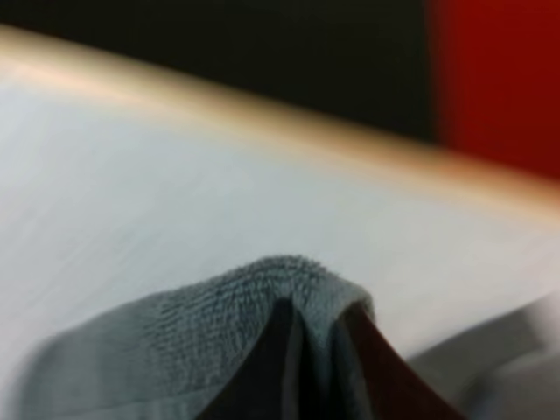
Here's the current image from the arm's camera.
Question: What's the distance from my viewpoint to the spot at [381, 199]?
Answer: Its depth is about 54.1cm.

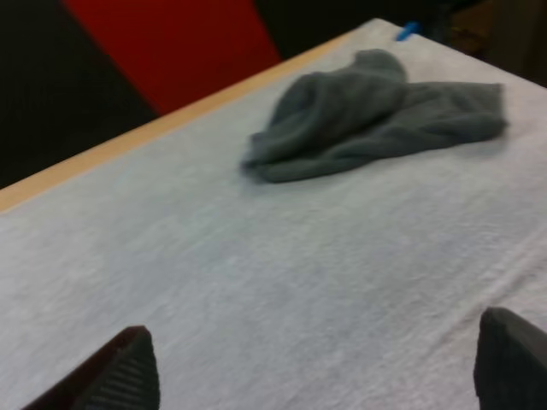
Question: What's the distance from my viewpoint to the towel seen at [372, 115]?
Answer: Its depth is about 58.2cm.

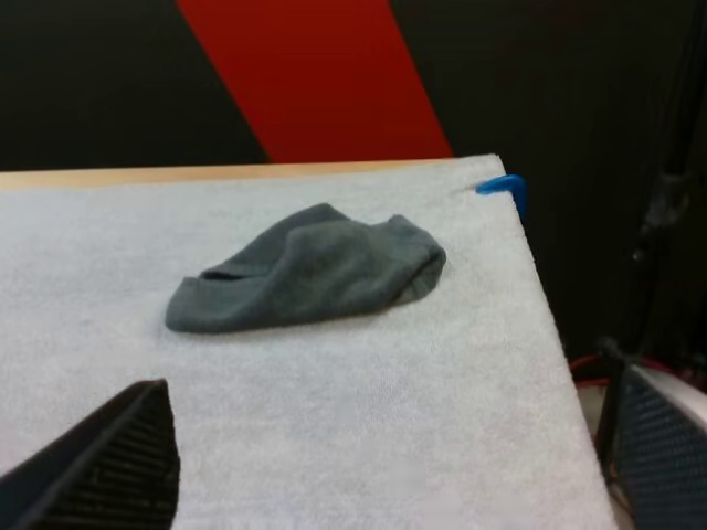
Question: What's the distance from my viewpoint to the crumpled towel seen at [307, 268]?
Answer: Its depth is about 57.6cm.

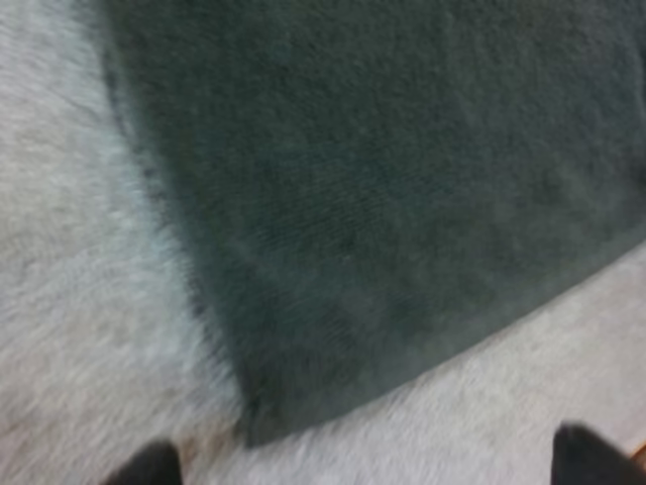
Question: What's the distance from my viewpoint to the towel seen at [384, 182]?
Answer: Its depth is about 21.7cm.

